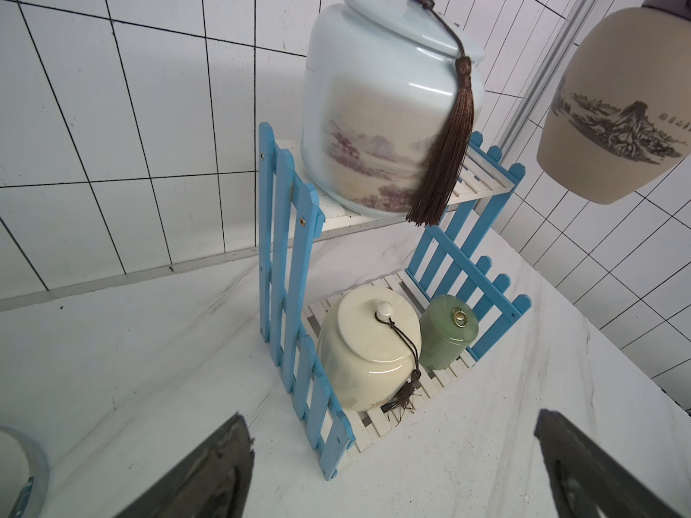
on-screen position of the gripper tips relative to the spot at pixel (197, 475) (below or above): Above.
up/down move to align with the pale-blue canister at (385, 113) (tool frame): Up 8 cm.
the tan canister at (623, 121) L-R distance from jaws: Right 17 cm.
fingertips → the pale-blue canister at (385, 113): 14 cm.
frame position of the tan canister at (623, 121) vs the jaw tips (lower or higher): Higher.
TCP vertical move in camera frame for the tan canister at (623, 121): Up.
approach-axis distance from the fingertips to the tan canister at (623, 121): 16 cm.
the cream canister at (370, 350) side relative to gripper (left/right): Left.
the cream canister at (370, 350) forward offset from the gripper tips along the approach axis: 17 cm.
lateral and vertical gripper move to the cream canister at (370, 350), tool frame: Left 2 cm, down 13 cm.
